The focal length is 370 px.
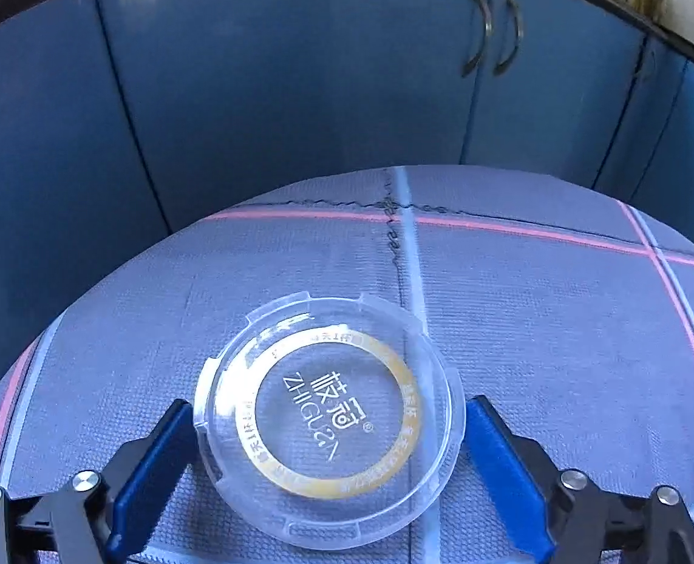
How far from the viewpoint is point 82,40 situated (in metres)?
0.15

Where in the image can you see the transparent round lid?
[330,422]

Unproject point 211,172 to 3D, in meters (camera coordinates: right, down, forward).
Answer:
(-0.108, -0.090, 0.281)

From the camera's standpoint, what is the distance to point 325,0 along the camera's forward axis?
228 millimetres

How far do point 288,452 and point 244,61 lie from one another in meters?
0.26

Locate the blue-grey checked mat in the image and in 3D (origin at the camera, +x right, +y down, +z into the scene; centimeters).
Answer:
[541,295], at (8.7, 0.5, 15.1)

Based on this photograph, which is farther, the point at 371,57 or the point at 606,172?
the point at 606,172

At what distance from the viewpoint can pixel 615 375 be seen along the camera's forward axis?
0.13 metres

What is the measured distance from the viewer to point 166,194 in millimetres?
268

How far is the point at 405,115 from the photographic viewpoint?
0.36 m

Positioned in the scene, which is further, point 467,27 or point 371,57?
point 467,27

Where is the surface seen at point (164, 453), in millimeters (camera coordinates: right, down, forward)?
(-47, 43, 80)

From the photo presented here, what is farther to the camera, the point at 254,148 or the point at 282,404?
the point at 254,148

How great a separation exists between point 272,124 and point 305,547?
28.8cm

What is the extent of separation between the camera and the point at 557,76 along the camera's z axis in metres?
0.46

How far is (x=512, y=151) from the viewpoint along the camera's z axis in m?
0.53

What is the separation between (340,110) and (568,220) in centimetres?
21.6

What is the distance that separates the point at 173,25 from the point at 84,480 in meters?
0.25

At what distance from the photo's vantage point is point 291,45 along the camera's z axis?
0.796 feet
